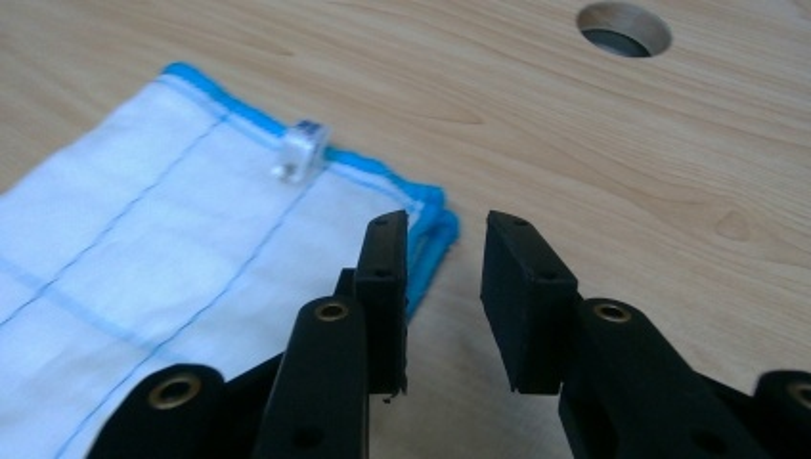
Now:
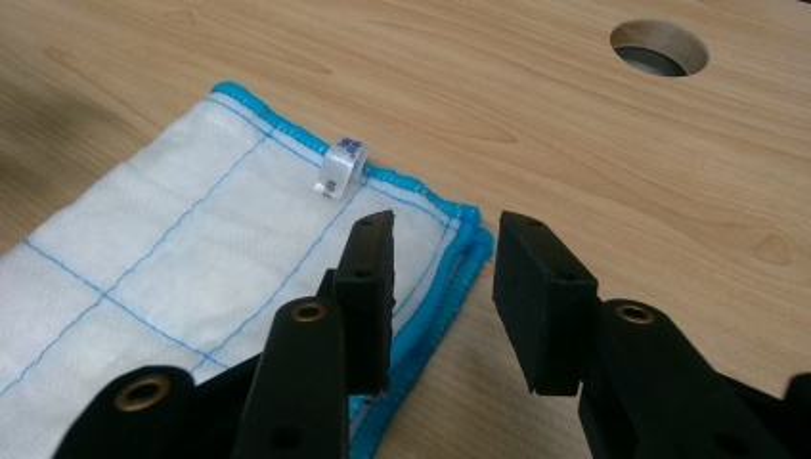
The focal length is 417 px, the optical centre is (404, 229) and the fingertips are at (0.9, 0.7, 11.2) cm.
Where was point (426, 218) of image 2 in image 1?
[388, 201]
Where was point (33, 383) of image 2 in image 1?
out of view
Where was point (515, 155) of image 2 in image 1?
[480, 137]
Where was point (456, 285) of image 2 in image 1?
[421, 268]
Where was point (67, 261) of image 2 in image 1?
[3, 253]
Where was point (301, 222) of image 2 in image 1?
[258, 208]
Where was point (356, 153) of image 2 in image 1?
[316, 136]
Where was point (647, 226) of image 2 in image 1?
[612, 205]
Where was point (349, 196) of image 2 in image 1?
[309, 180]
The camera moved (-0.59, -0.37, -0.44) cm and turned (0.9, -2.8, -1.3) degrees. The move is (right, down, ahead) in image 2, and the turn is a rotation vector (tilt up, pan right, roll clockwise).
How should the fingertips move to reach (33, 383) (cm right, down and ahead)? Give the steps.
Same point in image 1: out of view, so can't triangulate
Estimated depth ≈ 12.0 cm
Right of the camera = (x - centre x) × depth / focal length = (33 - 404) × 12.0 / 417 = -10.7 cm
Down from the camera = (y - centre y) × depth / focal length = (383 - 229) × 12.0 / 417 = 4.4 cm
Offset = (right, down, depth) - fingertips = (-10.7, 4.4, 12.0) - (0.9, 0.7, 11.2) = (-11.6, 3.7, 0.8) cm
Between the fingers? no
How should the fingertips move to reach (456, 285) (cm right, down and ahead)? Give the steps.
Same point in image 1: (421, 268)
Lens distortion: small
With the camera's turn undone = (421, 268) rotated by (-0.9, 2.8, 1.3) degrees = (441, 275)
Parallax in x = 441 - 456 = -15 px
Pixels from centre = 441 - 404 = 37 px
Depth = (focal length × move right - pixels from centre × move ahead) / parallax = (417 × (-0.59) - 37 × (-0.44)) / (-15) = (-246.03 - (-16.28)) / (-15) = -229.75 / (-15) = 15.3 cm
Right of the camera = (x - centre x) × depth / focal length = (456 - 404) × 15.3 / 417 = 1.9 cm
Down from the camera = (y - centre y) × depth / focal length = (285 - 229) × 15.3 / 417 = 2.1 cm
Offset = (right, down, depth) - fingertips = (1.9, 2.1, 15.3) - (0.9, 0.7, 11.2) = (1.0, 1.4, 4.1) cm
Between the fingers? no
